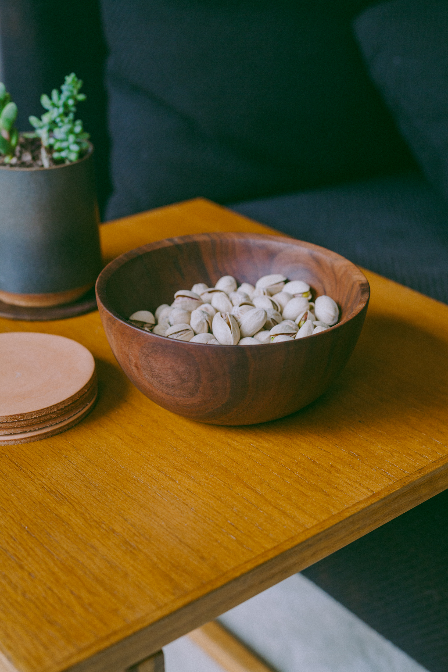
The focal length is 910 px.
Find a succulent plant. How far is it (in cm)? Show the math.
Position in the image: (62, 124)
Endpoints: (58, 160), (67, 74)
Size in the image = sqrt((67 - 58)**2 + (160 - 74)**2) = 86 px
Actual size ~ 6.0 cm
Distance from the camera = focal length * actual size / size in the image = 910 * 6.0 / 86 = 63.5 cm
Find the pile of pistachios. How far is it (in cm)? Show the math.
Position in the image: (241, 314)
Endpoints: (128, 320), (338, 308)
Size in the image = sqrt((338 - 128)**2 + (320 - 308)**2) = 210 px
Actual size ~ 12.9 cm
Distance from the camera = focal length * actual size / size in the image = 910 * 12.9 / 210 = 55.9 cm
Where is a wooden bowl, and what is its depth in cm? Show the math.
Position in the image: (229, 366)
Endpoints: (102, 320), (360, 332)
Size in the image = sqrt((360 - 102)**2 + (332 - 320)**2) = 258 px
Actual size ~ 14.5 cm
Distance from the camera = focal length * actual size / size in the image = 910 * 14.5 / 258 = 51.1 cm
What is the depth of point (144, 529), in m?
0.467
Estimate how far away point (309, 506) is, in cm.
47.9
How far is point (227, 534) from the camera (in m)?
0.464
